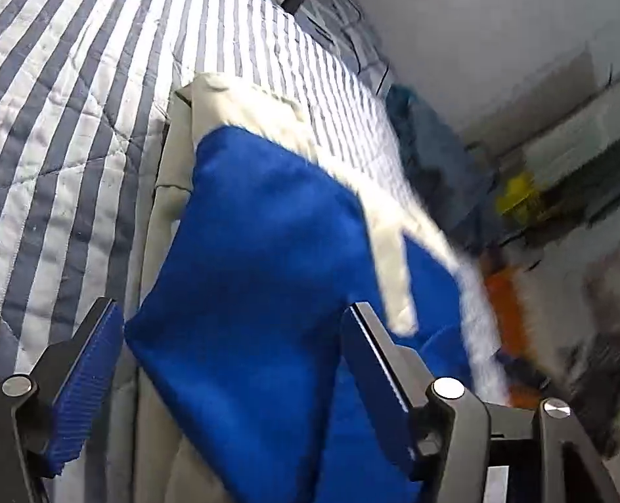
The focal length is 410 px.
Given pixel (142, 27) and pixel (532, 58), return the one farther from the camera.
=> pixel (532, 58)
Given pixel (154, 29) and pixel (126, 435), return the one farther from the camera.
=> pixel (154, 29)
Given pixel (522, 338) and pixel (34, 427), return the one farther from the camera.
=> pixel (522, 338)
Could you estimate how far pixel (554, 60) is from the camera? (Unit: cm)
=> 213.1
How much distance lies between pixel (34, 427) and pixel (154, 29), point to point? (Unit: cm)
=> 28.0
